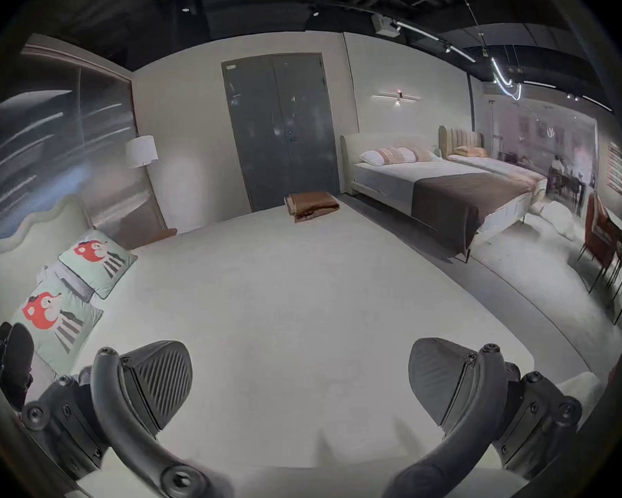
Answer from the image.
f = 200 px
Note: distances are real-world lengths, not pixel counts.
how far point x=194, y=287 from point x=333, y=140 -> 2.87 meters
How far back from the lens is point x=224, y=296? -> 0.61 meters
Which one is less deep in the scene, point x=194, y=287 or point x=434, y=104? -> Point x=194, y=287
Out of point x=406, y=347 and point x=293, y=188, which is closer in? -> Point x=406, y=347
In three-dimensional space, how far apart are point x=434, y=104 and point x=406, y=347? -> 4.53 meters
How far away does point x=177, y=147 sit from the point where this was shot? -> 2.06 meters
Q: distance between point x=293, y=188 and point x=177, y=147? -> 1.84 meters
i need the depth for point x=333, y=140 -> 2.73 meters
